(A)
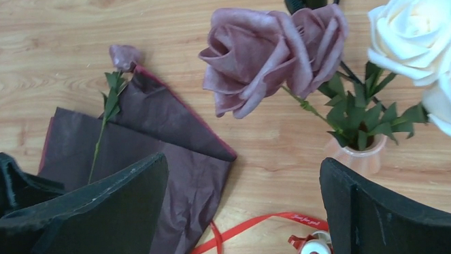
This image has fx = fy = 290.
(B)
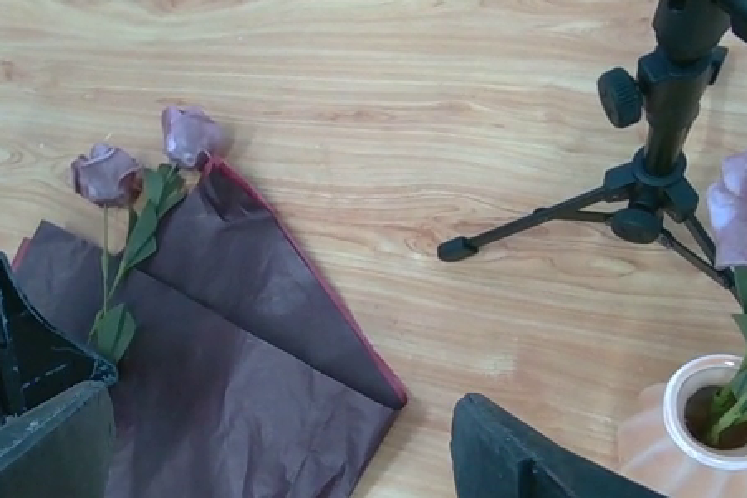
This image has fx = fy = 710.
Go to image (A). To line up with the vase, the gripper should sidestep right.
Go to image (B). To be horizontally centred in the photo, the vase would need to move left.
